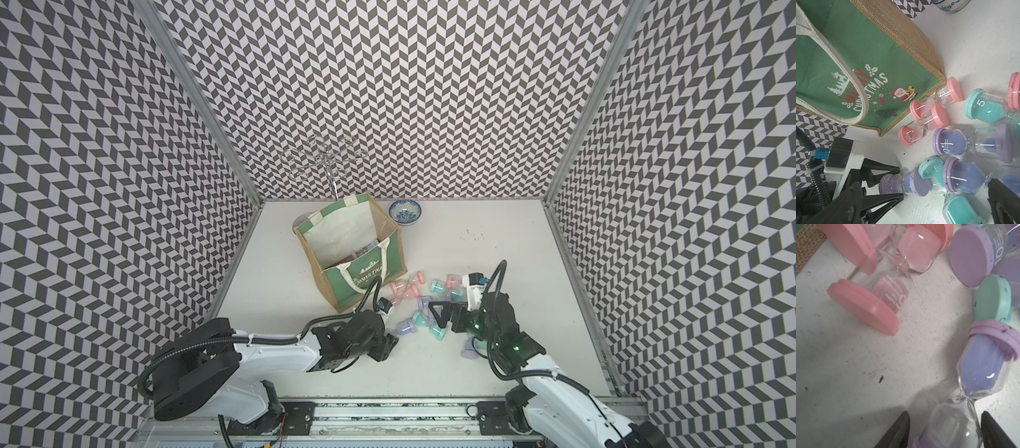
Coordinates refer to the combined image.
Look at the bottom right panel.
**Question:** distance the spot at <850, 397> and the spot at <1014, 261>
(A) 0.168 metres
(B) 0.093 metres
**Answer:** A

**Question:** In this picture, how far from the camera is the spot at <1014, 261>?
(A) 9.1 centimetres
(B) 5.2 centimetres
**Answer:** A

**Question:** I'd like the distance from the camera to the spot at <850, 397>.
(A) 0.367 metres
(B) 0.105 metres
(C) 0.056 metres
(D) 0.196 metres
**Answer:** B

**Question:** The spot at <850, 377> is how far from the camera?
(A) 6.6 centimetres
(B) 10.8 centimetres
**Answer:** B

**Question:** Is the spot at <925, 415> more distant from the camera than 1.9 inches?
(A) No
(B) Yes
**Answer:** B

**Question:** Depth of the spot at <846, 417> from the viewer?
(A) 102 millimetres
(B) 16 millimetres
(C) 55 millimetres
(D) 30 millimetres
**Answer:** A

